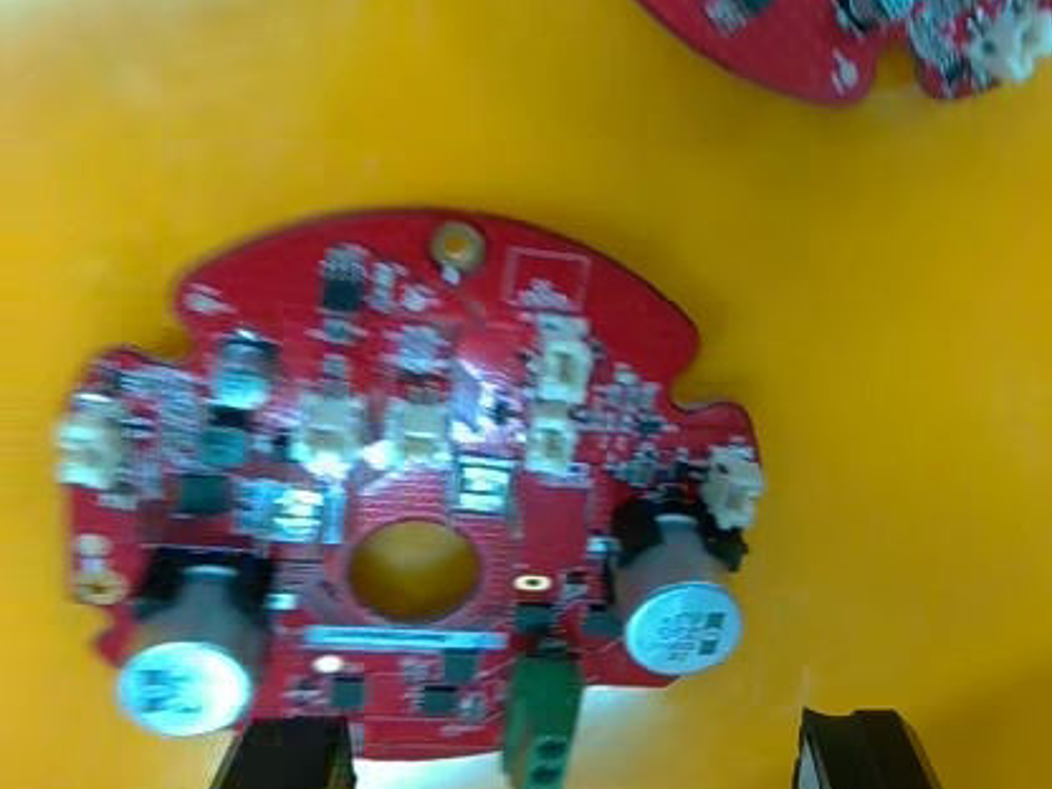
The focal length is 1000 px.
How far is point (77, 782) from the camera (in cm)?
14.8
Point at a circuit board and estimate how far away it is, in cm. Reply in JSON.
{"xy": [309, 393], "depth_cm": 12.5}
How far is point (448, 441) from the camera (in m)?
0.130
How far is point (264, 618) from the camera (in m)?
0.132
